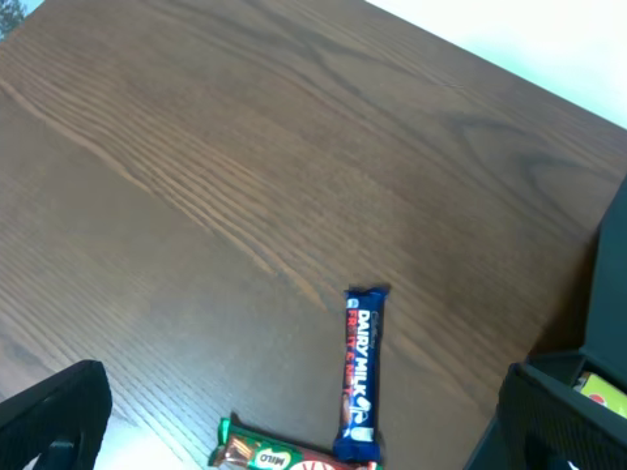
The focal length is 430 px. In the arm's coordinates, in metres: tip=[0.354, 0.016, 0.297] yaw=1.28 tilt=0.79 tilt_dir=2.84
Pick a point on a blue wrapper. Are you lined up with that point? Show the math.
Blue wrapper: at (355, 443)
Spot straight below the gripper: (294, 384)
Offset right in the image ≈ 0.053 m
Offset up in the image ≈ -0.047 m
Image right, in the arm's axes = (cos(yaw), sin(yaw)) = (cos(1.28), sin(1.28)) = (0.287, 0.958)
Image up, in the arm's axes = (-sin(yaw), cos(yaw)) = (-0.958, 0.287)
Move = offset right × image right + offset up × image up = 0.053 × (0.287, 0.958) + (-0.047) × (-0.958, 0.287) = (0.060, 0.037) m
New position = tip + move = (0.354, 0.016) + (0.060, 0.037) = (0.414, 0.053) m
Distance to move = √(0.060² + 0.037²) = 0.070 m
Lined up (within 0.02 m)? 0.070 ≥ 0.02, so no
